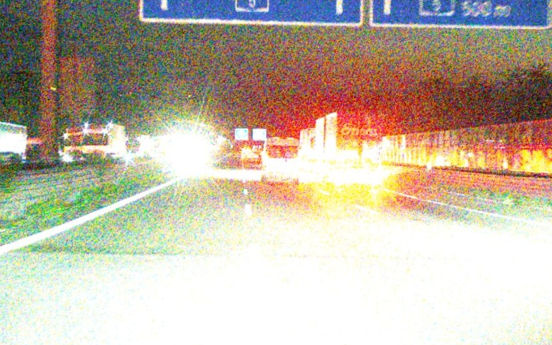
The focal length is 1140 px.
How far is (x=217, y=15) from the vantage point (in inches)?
1411

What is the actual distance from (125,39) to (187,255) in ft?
64.5

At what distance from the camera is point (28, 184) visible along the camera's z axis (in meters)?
26.1

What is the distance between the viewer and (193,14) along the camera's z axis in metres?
35.8

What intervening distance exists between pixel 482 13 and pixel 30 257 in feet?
74.6

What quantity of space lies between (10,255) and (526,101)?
2174 inches

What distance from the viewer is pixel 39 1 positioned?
35.5 meters

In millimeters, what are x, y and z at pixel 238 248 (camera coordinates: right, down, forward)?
(-592, 1160, 18307)

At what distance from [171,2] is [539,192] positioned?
16.5 metres

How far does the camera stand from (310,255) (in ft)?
57.1

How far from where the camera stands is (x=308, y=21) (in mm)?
35895

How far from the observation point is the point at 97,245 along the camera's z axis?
60.4ft

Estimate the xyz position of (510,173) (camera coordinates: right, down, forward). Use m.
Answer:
(10.11, 0.02, 49.02)

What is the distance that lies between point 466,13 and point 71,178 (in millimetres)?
13360

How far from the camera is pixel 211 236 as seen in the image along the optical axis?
2117 cm

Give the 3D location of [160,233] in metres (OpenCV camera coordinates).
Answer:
(-2.20, 1.12, 21.91)

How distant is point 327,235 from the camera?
22.3 metres

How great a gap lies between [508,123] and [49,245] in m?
42.1
